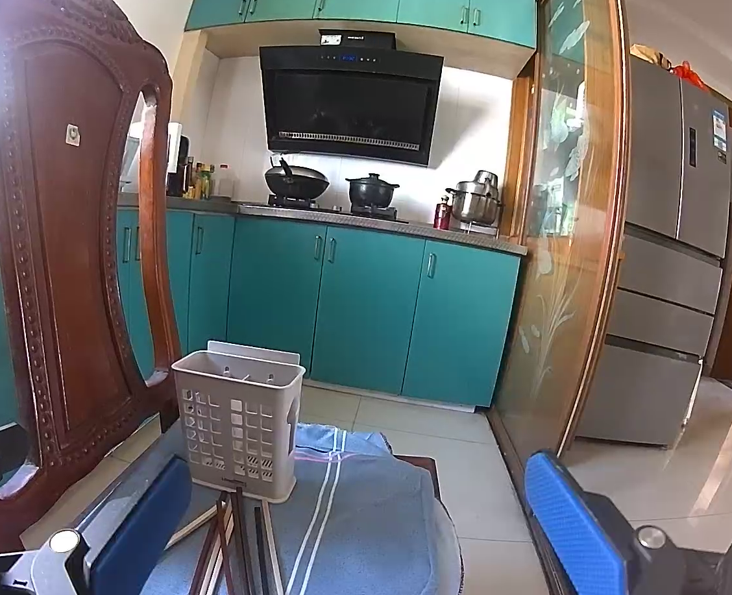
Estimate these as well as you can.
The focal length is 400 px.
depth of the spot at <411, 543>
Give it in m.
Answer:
0.36m
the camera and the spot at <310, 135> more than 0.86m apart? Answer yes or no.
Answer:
yes
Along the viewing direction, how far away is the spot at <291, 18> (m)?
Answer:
1.64m
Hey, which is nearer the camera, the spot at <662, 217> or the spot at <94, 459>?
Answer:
the spot at <94, 459>
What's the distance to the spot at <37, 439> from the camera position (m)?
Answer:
0.26m
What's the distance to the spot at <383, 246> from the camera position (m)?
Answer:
1.70m
